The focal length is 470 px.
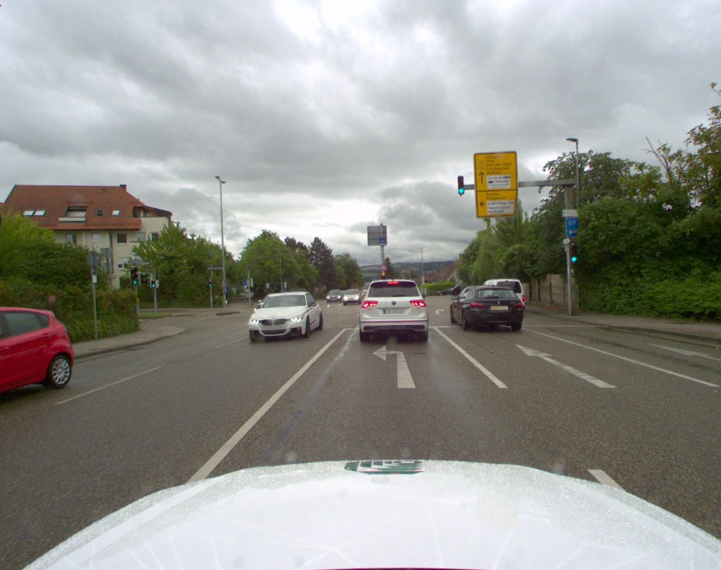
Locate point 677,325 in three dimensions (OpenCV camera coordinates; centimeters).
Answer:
(1021, 128, 1484)

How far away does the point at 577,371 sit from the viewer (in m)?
7.79

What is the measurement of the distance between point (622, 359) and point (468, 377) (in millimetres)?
3749

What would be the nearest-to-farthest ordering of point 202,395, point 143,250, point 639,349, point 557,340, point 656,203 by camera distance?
point 202,395
point 639,349
point 557,340
point 656,203
point 143,250

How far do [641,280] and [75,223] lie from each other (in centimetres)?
5484

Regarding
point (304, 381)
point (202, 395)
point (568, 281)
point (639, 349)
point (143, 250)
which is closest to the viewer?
point (202, 395)

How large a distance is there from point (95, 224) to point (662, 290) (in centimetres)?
5452

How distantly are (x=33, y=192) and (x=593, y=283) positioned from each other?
60670 mm

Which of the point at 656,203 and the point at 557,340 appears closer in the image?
the point at 557,340

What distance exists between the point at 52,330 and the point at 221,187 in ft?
100.0

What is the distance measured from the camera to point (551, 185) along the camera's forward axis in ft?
78.9

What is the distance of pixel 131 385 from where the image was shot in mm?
8118

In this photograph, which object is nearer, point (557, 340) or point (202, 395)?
point (202, 395)

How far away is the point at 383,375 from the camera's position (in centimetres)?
775

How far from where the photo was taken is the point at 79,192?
2261 inches

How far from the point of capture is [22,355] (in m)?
7.37

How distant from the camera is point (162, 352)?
12930 mm

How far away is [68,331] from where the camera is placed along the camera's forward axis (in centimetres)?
848

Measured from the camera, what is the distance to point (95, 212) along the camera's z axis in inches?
2163

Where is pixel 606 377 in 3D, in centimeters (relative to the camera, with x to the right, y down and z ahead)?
(387, 143, 728)

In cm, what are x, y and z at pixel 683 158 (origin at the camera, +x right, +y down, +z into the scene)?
(1282, -494, 1823)

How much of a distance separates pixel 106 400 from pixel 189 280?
1708 inches

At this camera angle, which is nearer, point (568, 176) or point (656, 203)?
point (656, 203)
